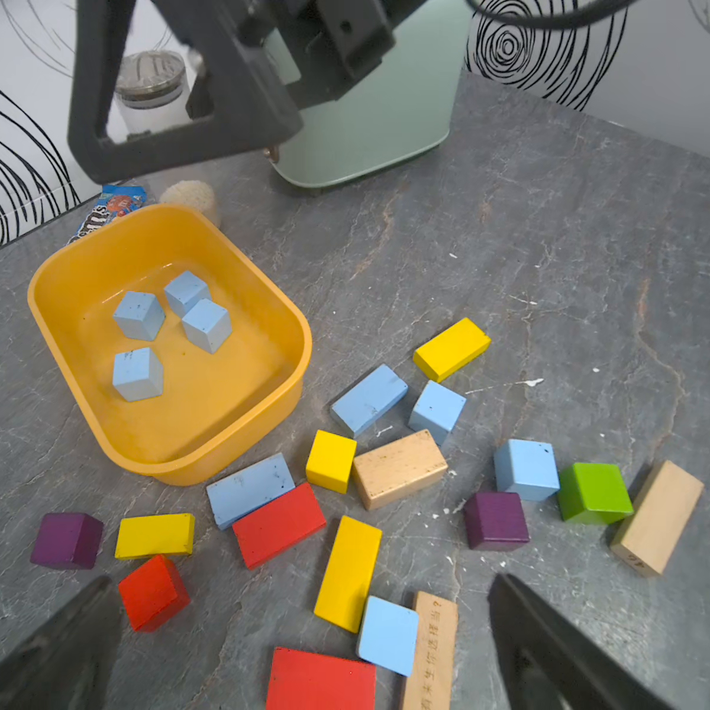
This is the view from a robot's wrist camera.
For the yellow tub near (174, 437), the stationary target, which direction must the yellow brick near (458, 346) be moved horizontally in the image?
left

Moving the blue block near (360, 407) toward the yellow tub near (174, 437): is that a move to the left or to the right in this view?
left

